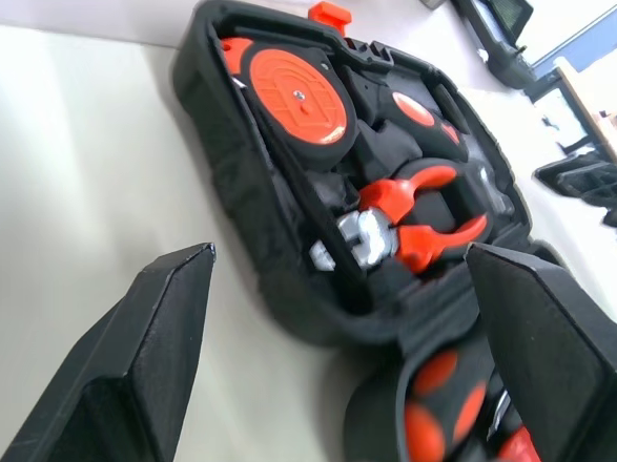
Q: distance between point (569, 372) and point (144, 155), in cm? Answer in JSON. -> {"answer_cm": 13.2}
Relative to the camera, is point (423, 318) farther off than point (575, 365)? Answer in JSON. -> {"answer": true}
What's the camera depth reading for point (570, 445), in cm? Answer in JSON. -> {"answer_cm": 6.6}
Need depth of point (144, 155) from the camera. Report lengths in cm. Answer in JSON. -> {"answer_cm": 14.1}
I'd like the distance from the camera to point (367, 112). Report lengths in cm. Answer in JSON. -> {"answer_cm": 20.6}
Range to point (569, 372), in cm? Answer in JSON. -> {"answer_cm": 6.5}
